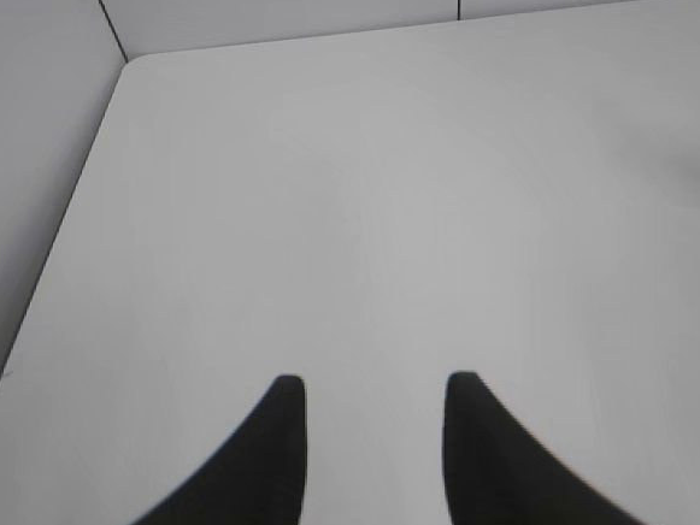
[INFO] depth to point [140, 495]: 368mm
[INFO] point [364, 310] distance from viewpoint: 437mm
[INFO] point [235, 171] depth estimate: 550mm
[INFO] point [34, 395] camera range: 420mm
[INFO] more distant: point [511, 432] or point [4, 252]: point [4, 252]
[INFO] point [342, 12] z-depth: 664mm
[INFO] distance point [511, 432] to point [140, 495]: 333mm
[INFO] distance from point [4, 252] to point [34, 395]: 131mm
